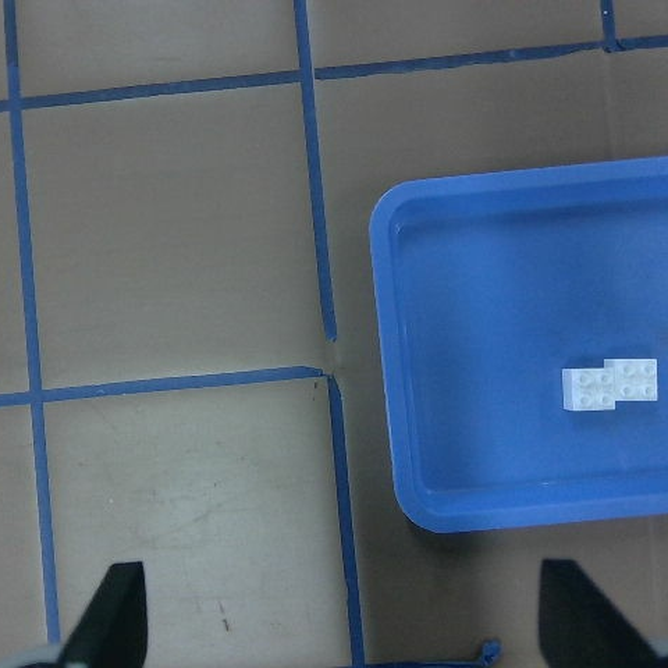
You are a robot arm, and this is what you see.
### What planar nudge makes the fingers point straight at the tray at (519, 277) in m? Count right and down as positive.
0.164, -0.064

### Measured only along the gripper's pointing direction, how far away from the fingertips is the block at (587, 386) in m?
0.334

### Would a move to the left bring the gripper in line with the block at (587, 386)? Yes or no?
No.

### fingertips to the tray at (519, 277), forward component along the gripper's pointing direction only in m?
0.367

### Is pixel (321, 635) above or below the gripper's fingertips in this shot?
Below.

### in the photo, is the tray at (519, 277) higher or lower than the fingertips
Higher.

